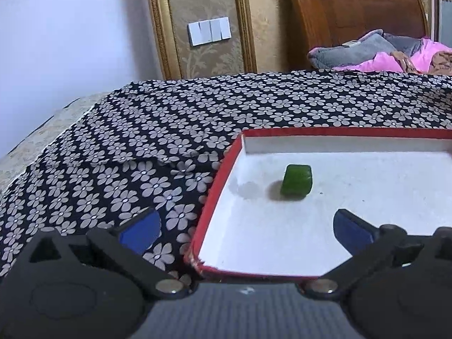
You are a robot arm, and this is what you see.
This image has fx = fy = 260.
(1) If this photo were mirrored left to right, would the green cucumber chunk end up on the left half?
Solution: yes
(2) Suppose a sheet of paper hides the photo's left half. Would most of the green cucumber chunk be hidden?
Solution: no
